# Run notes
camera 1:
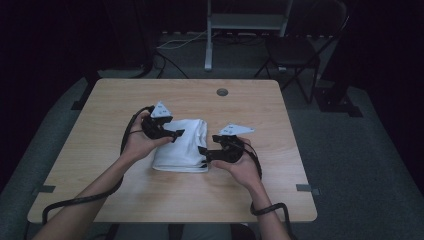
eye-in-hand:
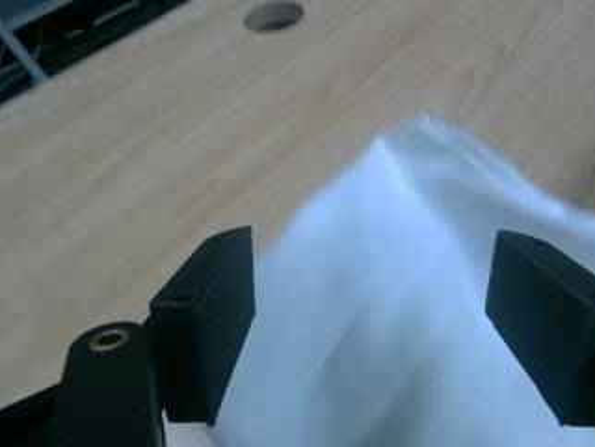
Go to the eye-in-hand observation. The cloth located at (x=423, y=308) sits 16.5 cm from the camera.
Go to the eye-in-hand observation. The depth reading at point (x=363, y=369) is 15.6 cm.
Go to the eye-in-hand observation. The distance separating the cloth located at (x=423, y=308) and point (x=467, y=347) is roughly 2.3 cm.
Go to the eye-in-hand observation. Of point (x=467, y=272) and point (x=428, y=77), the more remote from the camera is point (x=428, y=77).
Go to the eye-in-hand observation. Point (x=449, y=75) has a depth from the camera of 25.3 cm.
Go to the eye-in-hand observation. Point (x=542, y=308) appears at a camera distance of 7.0 cm.
